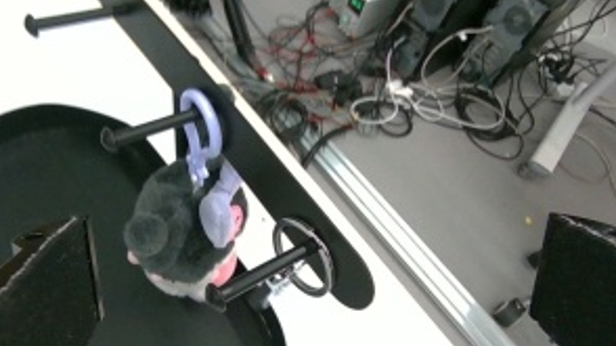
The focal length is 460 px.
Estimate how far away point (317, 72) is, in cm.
146.9
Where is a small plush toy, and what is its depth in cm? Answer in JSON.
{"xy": [183, 227], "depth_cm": 19.7}
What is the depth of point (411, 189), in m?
1.30
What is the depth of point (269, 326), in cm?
30.5
